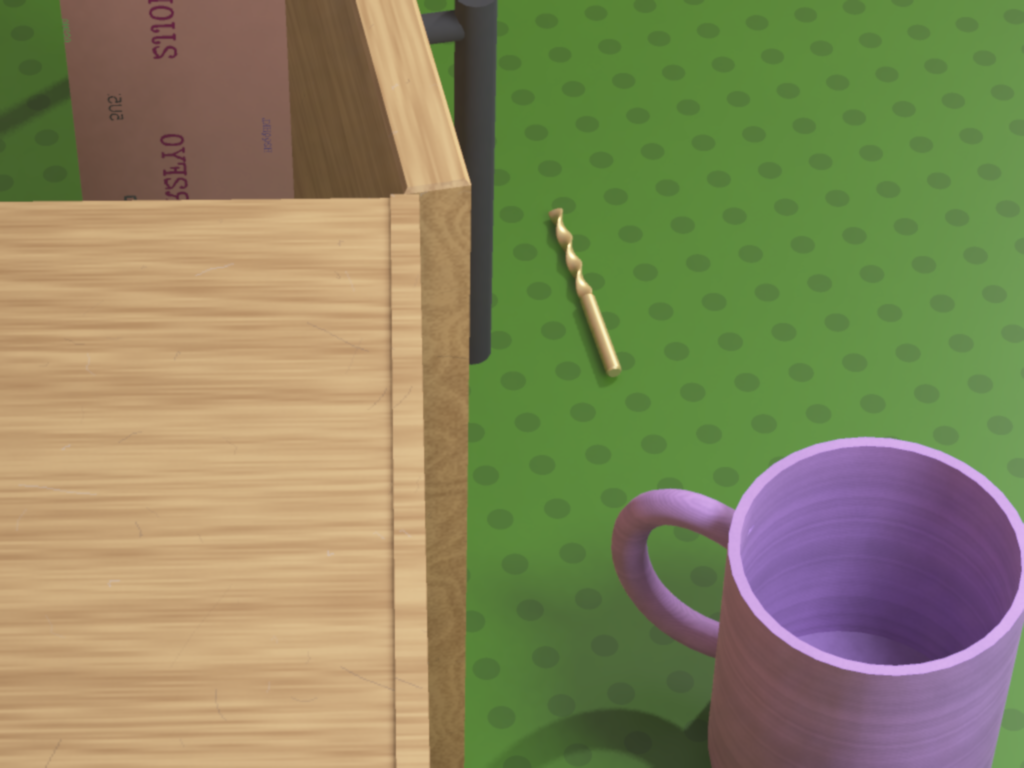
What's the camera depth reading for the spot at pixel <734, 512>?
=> about 0.857 m
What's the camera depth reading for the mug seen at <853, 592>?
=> about 0.906 m
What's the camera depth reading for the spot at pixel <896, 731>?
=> about 0.827 m
